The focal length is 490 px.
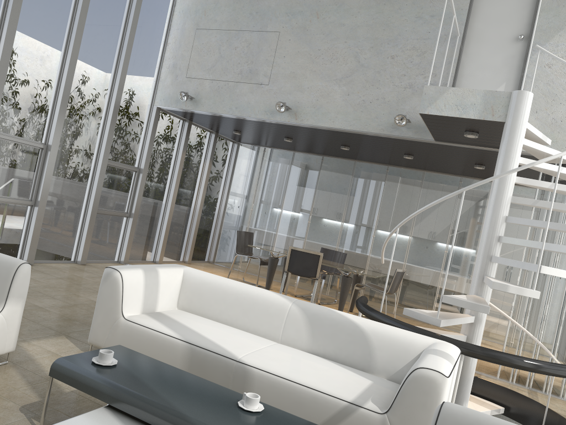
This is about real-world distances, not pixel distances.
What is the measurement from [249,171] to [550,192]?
6.17m

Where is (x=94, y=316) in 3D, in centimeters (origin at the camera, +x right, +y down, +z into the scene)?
(-144, 80, 376)

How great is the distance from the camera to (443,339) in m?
3.82

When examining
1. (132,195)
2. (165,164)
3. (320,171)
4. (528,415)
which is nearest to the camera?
(528,415)

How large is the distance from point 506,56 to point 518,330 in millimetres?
3340

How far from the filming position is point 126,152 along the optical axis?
25.9ft

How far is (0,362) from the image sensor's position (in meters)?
3.30

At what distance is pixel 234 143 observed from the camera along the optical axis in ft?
35.1

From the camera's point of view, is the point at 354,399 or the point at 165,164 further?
the point at 165,164

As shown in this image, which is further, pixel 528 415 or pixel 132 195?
pixel 132 195

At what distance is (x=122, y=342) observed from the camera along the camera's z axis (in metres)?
3.62

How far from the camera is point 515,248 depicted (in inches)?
325

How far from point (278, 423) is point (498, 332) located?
7.02 m

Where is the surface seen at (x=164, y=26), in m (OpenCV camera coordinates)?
(-1.97, -3.08, 8.14)

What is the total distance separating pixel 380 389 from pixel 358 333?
0.52 metres

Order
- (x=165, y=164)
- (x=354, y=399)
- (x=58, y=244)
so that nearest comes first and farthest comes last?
(x=354, y=399)
(x=58, y=244)
(x=165, y=164)

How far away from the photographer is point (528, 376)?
563 centimetres

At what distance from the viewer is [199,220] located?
391 inches

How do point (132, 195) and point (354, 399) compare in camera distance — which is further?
point (132, 195)

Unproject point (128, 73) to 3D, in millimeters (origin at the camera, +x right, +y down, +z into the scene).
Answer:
(-2406, -2156, 7633)

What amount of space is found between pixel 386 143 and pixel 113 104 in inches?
161

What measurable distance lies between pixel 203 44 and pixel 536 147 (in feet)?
17.3

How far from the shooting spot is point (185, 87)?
26.1 feet
